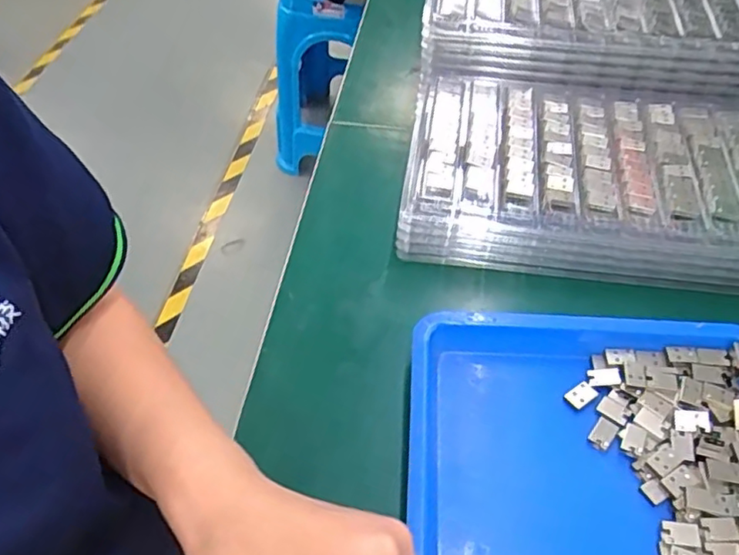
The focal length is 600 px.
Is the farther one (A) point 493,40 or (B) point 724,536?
(A) point 493,40

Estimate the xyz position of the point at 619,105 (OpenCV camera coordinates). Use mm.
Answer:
(201, -137, 477)

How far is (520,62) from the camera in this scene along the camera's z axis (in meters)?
0.496

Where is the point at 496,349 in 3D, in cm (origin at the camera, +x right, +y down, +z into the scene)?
(8.1, 4.6, 37.5)

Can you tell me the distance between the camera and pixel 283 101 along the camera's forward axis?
1590mm

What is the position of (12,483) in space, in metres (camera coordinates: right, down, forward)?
(-0.123, 0.072, 0.212)

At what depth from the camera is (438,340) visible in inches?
14.54

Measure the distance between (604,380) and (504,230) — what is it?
0.382 ft

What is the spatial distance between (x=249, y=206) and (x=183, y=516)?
60.68 inches

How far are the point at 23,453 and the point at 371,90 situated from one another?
45.6 cm

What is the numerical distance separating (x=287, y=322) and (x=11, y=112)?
0.191 metres

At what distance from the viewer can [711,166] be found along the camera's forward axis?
0.427 m

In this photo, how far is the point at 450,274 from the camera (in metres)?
0.429

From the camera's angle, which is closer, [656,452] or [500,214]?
[656,452]

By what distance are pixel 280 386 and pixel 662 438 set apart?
0.228 meters

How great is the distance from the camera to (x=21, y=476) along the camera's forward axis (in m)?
0.216

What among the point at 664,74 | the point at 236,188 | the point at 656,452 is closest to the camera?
the point at 656,452

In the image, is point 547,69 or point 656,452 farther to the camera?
point 547,69

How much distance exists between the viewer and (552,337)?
36.9 cm

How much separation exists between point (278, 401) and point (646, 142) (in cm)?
32.7

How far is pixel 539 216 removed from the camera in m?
0.403

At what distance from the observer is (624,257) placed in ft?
1.305

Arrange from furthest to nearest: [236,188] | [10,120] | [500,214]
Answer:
1. [236,188]
2. [500,214]
3. [10,120]
